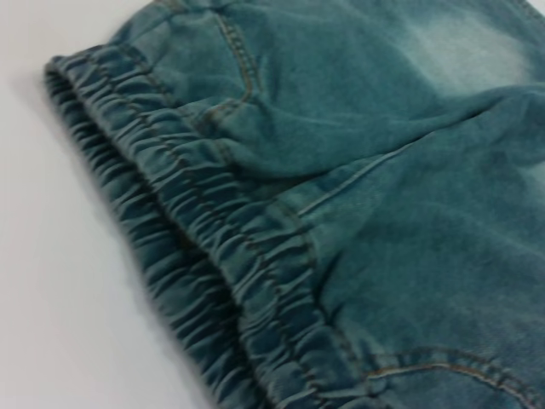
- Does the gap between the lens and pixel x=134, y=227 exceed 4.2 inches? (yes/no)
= yes
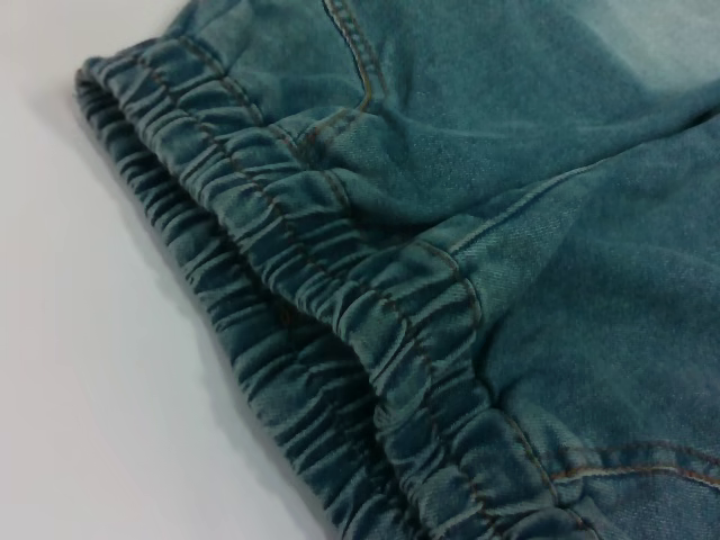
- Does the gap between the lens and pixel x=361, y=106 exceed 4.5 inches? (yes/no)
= yes
